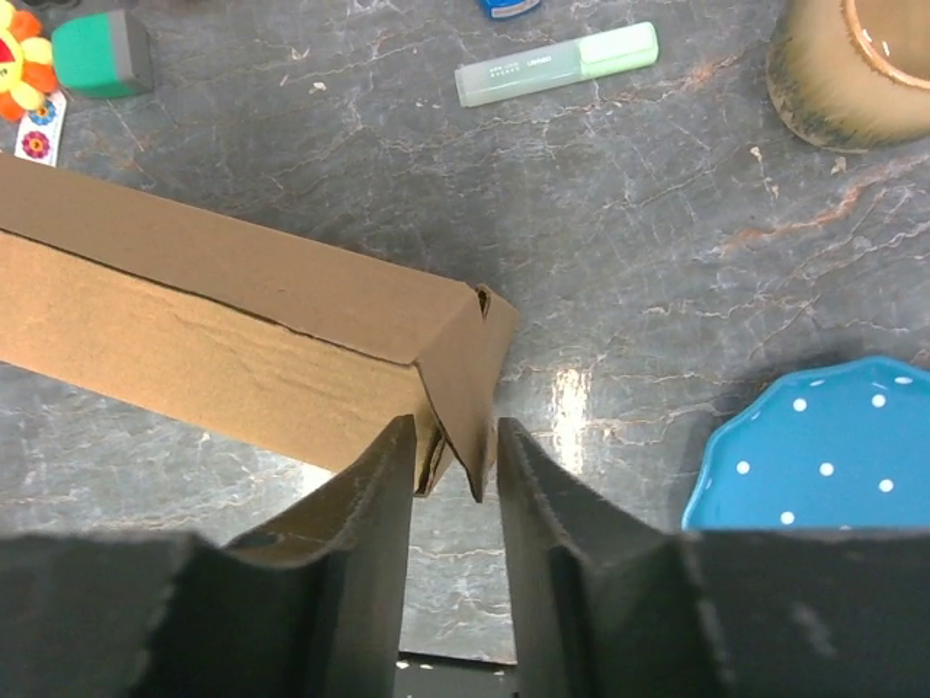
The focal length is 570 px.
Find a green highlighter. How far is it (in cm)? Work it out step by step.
Position in the image: (625, 50)
Endpoints: (458, 90), (657, 41)
Apparent size = sqrt((657 - 458)**2 + (90 - 41)**2) = 205 px
True size ~ 11.6 cm
Distance = focal length * true size / apparent size = 570 * 11.6 / 205 = 32.3 cm
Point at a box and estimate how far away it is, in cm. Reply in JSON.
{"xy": [282, 342], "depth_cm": 15.3}
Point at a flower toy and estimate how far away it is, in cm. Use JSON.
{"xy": [26, 73], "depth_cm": 35.3}
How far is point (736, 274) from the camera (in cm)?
33.4
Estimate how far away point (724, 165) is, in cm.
33.3
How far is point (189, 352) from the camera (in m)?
0.167
